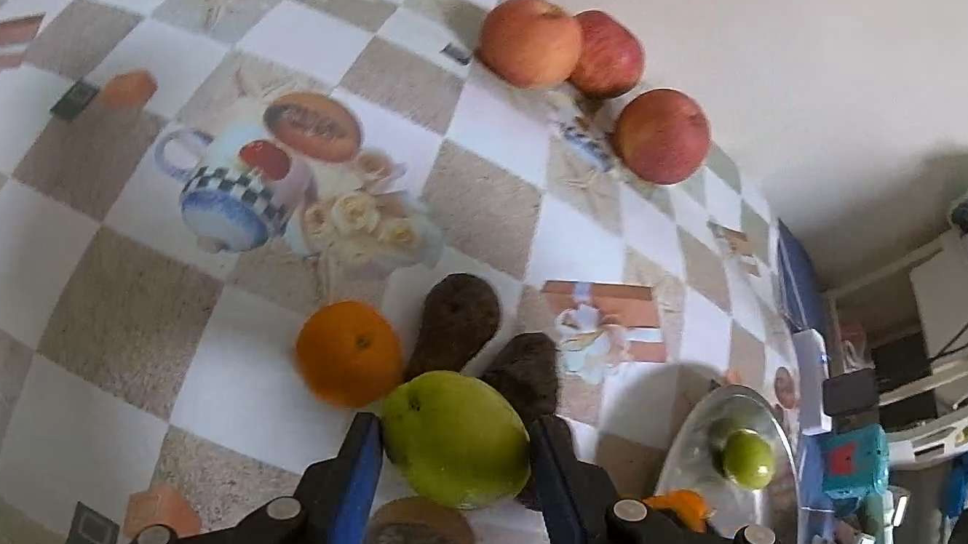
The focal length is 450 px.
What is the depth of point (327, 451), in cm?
16.3
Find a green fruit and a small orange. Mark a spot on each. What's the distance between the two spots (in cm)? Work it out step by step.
Green fruit: at (453, 436), depth ~ 10.8 cm
Small orange: at (348, 348), depth ~ 14.9 cm
Difference across the image ~ 4.0 cm
Depth difference = 14.9 - 10.8 = 4.1 cm
Straight-line distance = sqrt(difference across the image**2 + depth difference**2) = sqrt(4.0**2 + 4.1**2) = 5.7 cm
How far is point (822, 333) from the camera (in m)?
0.473
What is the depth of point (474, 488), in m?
0.110
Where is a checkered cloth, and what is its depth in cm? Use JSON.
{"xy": [137, 364], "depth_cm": 13.8}
